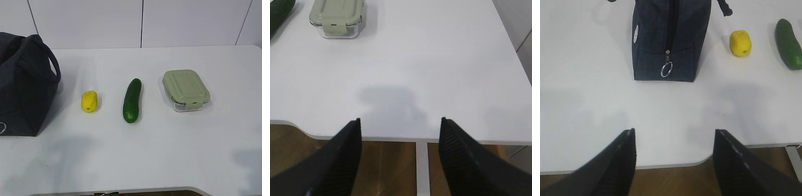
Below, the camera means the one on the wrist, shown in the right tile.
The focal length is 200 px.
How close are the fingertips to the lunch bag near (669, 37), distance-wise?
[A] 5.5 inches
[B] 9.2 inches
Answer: B
